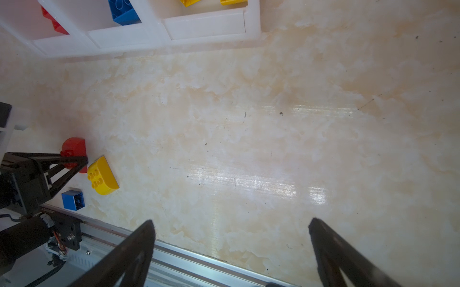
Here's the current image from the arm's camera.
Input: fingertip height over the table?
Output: 5.1 in
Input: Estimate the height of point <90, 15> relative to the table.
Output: 1.5 in
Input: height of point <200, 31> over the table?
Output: 1.5 in
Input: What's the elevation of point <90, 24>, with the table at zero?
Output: 1.6 in
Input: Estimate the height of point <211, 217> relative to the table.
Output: 0.0 in
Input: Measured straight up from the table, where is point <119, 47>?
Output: 1.3 in
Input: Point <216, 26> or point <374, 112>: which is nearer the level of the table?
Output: point <374, 112>
